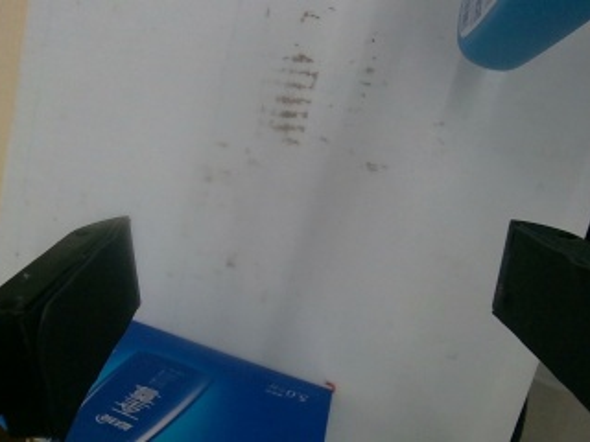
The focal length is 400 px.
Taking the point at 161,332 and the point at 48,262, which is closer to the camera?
the point at 48,262

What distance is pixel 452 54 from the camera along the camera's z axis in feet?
0.991

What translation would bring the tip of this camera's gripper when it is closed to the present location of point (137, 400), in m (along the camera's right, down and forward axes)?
(-0.108, 0.112, 0.143)

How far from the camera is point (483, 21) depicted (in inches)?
7.62

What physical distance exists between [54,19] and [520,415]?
0.526 metres

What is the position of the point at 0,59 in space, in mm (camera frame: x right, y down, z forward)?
(-292, -160, 377)

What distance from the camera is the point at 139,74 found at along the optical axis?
1.122ft

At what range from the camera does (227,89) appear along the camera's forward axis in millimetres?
331

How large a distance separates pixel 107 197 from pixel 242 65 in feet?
0.558

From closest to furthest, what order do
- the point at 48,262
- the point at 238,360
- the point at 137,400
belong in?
the point at 48,262, the point at 137,400, the point at 238,360

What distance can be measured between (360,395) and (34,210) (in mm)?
346

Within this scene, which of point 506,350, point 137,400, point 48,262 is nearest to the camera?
point 48,262

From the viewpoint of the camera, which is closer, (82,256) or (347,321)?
(82,256)

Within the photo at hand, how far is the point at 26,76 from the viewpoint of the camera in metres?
0.360

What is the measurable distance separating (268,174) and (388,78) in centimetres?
11.9

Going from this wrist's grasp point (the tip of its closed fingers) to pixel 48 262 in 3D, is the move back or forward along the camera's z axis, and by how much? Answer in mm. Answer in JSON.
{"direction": "back", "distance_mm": 42}

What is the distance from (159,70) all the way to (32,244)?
0.210 meters

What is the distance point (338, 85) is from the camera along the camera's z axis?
1.039 ft

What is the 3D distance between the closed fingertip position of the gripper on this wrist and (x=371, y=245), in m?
0.218

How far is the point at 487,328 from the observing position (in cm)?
31.6

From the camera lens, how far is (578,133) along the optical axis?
0.295 m

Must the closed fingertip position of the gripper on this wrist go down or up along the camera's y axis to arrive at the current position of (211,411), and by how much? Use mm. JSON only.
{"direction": "down", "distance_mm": 123}

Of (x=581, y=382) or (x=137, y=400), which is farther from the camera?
(x=137, y=400)

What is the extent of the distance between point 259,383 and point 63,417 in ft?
0.877

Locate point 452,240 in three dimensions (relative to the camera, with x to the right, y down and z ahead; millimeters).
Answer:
(121, 15, 314)

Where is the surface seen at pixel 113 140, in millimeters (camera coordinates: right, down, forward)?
(-164, -73, 351)

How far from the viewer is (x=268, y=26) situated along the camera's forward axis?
32.1cm
